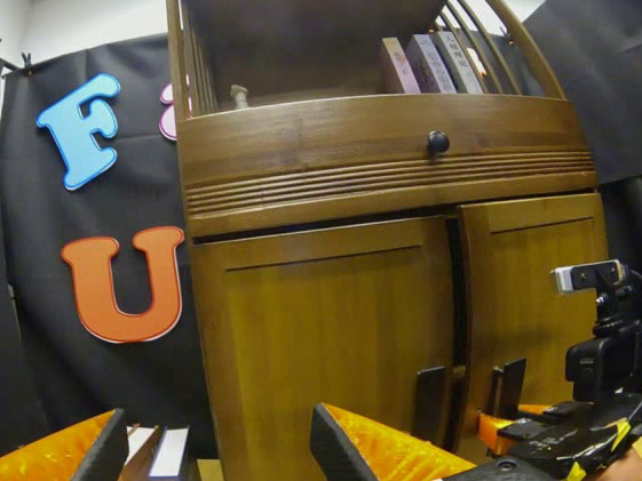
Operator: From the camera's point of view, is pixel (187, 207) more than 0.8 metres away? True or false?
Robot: False.
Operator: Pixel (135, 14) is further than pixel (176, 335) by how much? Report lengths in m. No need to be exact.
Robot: Roughly 0.33 metres.
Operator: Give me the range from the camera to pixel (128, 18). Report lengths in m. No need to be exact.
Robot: Roughly 1.08 metres.
